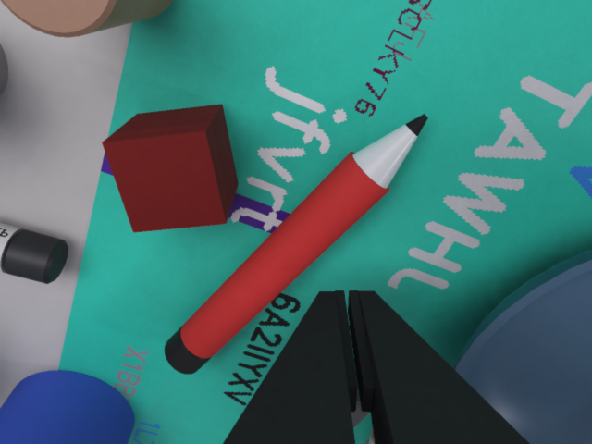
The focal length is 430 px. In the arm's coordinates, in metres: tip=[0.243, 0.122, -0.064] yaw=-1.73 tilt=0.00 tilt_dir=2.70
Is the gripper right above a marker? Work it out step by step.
Marker: at (291, 247)
Going straight down, the gripper lands at: (338, 250)
Gap right in the image: about -0.014 m
Gap up in the image: about 0.010 m
Image right, in the arm's axes = (cos(yaw), sin(yaw)) = (cos(-1.73), sin(-1.73)) = (-0.159, -0.987)
Image up, in the arm's axes = (-sin(yaw), cos(yaw)) = (0.987, -0.159)
Move = gap right * image right + gap up * image up = -0.014 * (-0.159, -0.987) + 0.010 * (0.987, -0.159) = (0.012, 0.012) m
Target = tip + move = (0.243, 0.122) + (0.012, 0.012) = (0.255, 0.134) m
Length of the move = sqrt(0.012^2 + 0.012^2) = 0.017 m
Lined up (within 0.02 m)? 0.017 < 0.02, so yes
